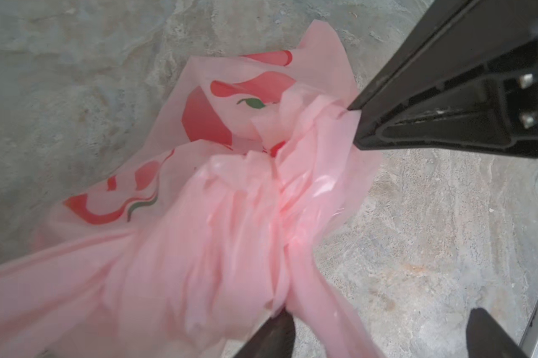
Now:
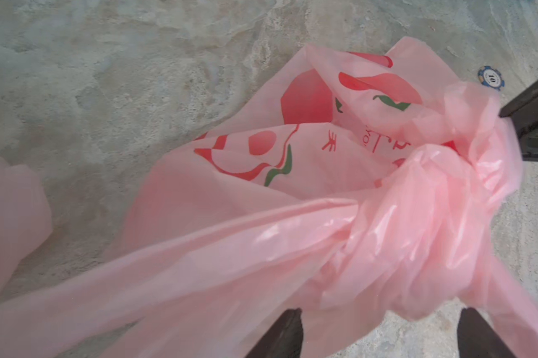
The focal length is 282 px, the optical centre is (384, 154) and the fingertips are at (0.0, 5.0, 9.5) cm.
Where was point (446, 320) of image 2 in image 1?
[390, 301]
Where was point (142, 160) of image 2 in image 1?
[41, 210]
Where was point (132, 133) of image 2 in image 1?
[23, 183]
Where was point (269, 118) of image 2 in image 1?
[174, 140]
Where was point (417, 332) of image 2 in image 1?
[364, 317]
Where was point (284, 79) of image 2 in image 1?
[181, 95]
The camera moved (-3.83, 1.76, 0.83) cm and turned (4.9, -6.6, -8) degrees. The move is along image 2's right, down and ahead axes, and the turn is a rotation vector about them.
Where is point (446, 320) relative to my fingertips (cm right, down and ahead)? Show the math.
In image 1: (390, 301)
Lens distortion: small
Corrected for the turn = (390, 301) rotated by (-4.9, 6.6, 8) degrees = (400, 336)
Shift in x = 400 − 446 = -46 px
Pixels from centre = 400 − 384 = 16 px
Depth = (focal length × move right − pixels from centre × move ahead) ÷ shift = (282 × (-3.83) − 16 × 0.83) ÷ (-46) = (-1080.06 − 13.28) ÷ (-46) = -1093.34 ÷ (-46) = 23.8 cm
Right of the camera ≈ 5.2 cm
Down from the camera ≈ 13.2 cm
From the fingertips = (right, down, depth) − fingertips = (5.2, 13.2, 23.8) − (0.0, 5.0, 9.5) = (5.2, 8.2, 14.3) cm
If I closed now, would that point be between the fingertips? no
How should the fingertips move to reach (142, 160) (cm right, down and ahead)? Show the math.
In image 1: (41, 210)
Lens distortion: small
Corrected for the turn = (41, 210) rotated by (-4.9, 6.6, 8) degrees = (103, 186)
Shift in x = 103 − 142 = -39 px
Pixels from centre = 103 − 384 = -281 px
Depth = (focal length × move right − pixels from centre × move ahead) ÷ shift = (282 × (-3.83) − (-281) × 0.83) ÷ (-39) = (-1080.06 − (-233.23)) ÷ (-39) = -846.83 ÷ (-39) = 21.7 cm
Right of the camera = (x − centre x) × depth ÷ focal length = (142 − 384) × 21.7 ÷ 282 = -18.6 cm
Down from the camera = (y − centre y) × depth ÷ focal length = (160 − 154) × 21.7 ÷ 282 = 0.5 cm
From the fingertips = (right, down, depth) − fingertips = (-18.6, 0.5, 21.7) − (0.0, 5.0, 9.5) = (-18.6, -4.5, 12.2) cm
If I closed now, would that point be between the fingertips? no
